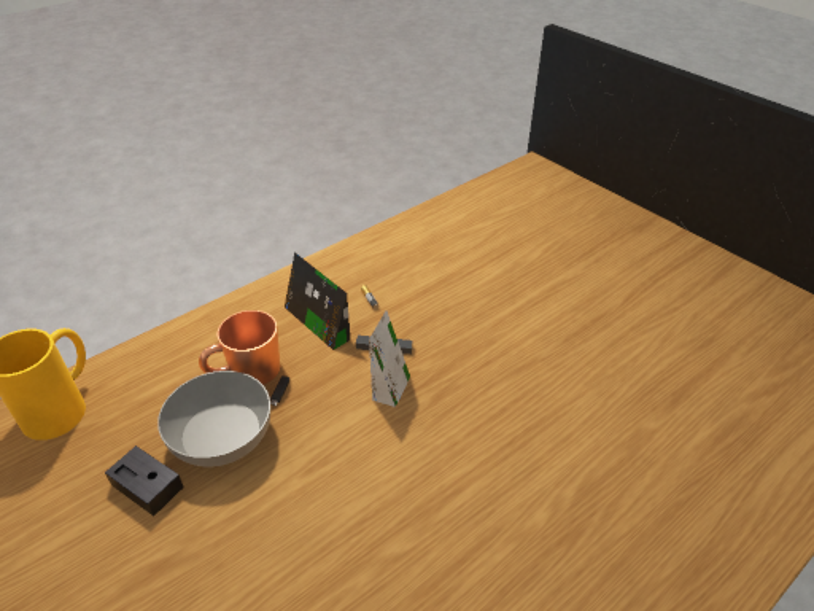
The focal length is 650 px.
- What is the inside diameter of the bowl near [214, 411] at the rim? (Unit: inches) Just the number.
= 5
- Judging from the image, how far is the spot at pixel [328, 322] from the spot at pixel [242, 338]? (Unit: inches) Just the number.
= 4
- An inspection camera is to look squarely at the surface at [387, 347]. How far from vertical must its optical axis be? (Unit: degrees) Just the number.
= 74
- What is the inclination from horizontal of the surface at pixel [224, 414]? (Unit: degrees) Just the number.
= 0
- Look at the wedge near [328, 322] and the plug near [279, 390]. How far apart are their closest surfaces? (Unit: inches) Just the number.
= 3
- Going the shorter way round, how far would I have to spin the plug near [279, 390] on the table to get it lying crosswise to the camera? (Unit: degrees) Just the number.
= 78
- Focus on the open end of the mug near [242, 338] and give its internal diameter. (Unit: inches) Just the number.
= 3
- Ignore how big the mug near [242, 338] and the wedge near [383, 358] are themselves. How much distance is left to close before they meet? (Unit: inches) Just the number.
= 5
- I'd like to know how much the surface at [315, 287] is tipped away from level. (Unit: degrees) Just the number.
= 71
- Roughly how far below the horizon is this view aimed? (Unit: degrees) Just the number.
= 42
